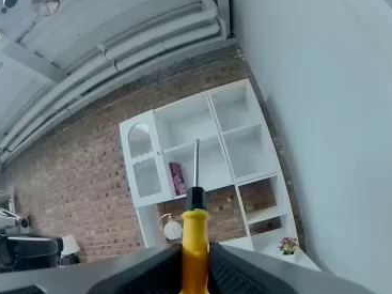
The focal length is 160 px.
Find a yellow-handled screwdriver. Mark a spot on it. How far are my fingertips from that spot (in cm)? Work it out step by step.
Where the fingertips would meet: at (190, 241), depth: about 10.7 cm
Yellow-handled screwdriver: at (194, 280), depth: about 9.8 cm
Forward = object depth - fingertip depth = 9.8 - 10.7 = -0.9 cm
Right of the fingertips: about 0.3 cm
Down from the fingertips: about 2.7 cm
Total distance = sqrt(forward^2 + right^2 + down^2) = sqrt((-0.9)^2 + 0.3^2 + 2.7^2) = 2.9 cm
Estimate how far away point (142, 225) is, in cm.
108.3
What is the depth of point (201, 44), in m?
1.30
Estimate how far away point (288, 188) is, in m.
1.21
